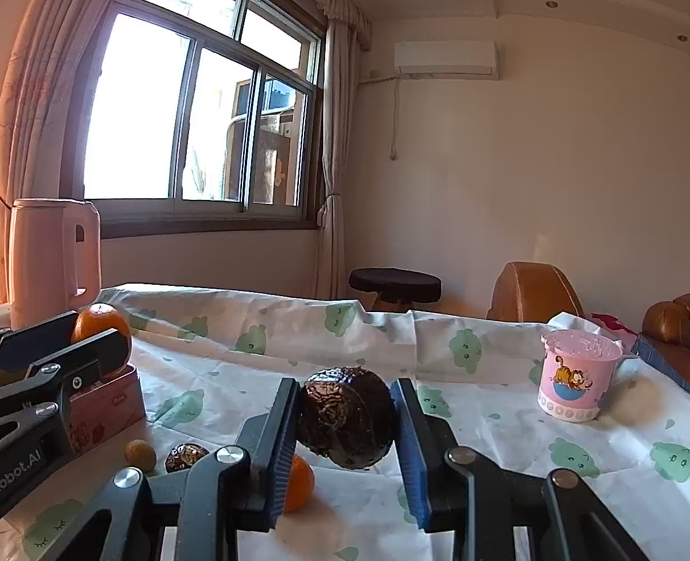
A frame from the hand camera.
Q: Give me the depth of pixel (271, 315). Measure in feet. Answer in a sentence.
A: Relative to the camera, pixel (271, 315) sits at a depth of 1.6 feet.
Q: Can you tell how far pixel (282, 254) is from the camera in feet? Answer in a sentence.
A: The depth of pixel (282, 254) is 7.2 feet.
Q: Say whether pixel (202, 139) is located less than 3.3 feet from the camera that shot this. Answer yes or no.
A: no
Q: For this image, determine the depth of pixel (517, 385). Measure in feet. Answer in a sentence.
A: From the lens, pixel (517, 385) is about 1.3 feet away.
